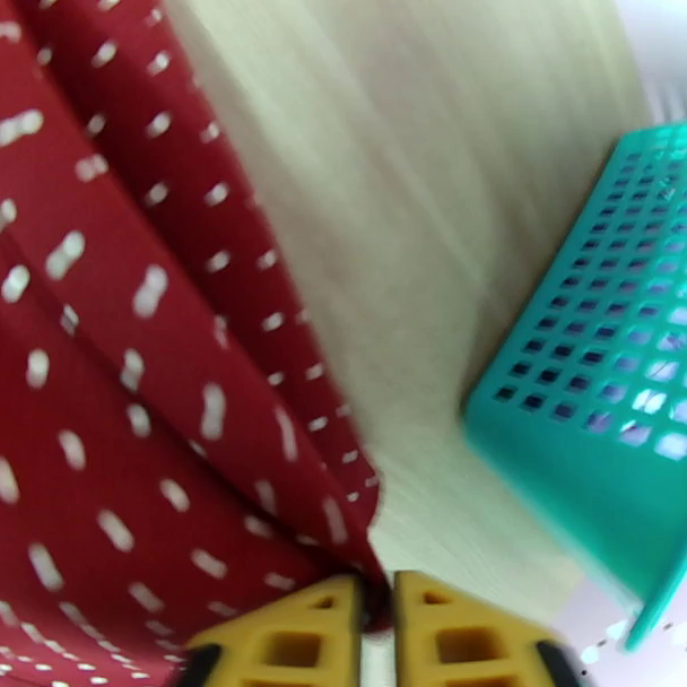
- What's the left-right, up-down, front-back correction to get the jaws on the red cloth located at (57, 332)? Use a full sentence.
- In gripper coordinates, the offset from the fingertips to the red cloth is 6.2 cm to the left, 5.4 cm up and 1.2 cm forward.
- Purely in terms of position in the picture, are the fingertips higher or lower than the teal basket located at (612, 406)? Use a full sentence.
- In the picture, the fingertips appear lower than the teal basket located at (612, 406).
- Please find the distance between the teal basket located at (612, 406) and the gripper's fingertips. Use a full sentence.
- The distance from the fingertips to the teal basket is 8.5 cm.
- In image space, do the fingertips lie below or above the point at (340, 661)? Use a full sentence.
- In the camera image, the fingertips are above the point at (340, 661).
